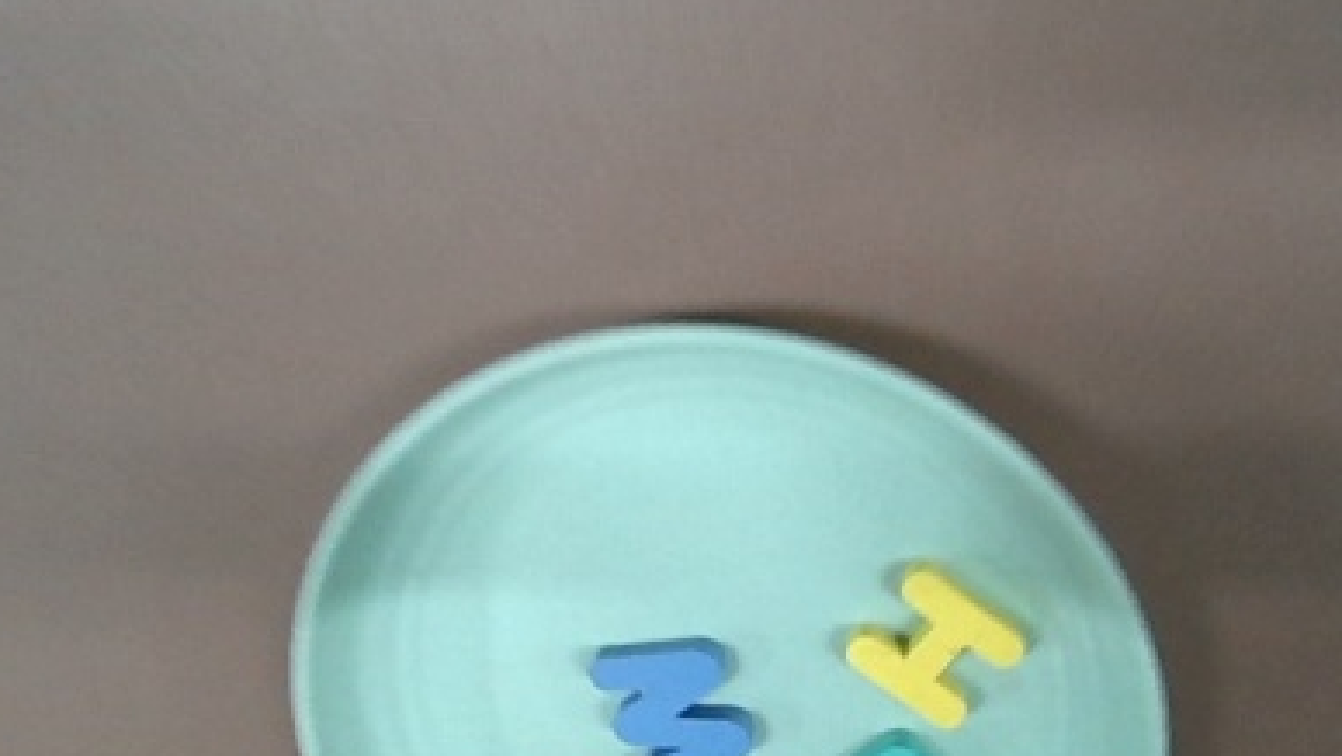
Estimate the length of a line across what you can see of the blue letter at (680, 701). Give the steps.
Physical size: about 2.9 cm
Edge pixels: (615, 728), (724, 684)
Size in pixels = sqrt((724 - 615)^2 + (728 - 684)^2) = 118 px
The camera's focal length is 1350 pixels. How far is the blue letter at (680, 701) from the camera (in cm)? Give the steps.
Distance from the camera = focal length * physical size / size in pixels = 1350 * 2.9 / 118 = 33.2 cm
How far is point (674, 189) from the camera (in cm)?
28.8
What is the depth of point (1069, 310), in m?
0.285
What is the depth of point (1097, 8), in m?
0.263
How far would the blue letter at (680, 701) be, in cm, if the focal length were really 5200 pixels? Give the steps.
Distance from the camera = focal length * physical size / size in pixels = 5200 * 2.9 / 118 = 127.8 cm
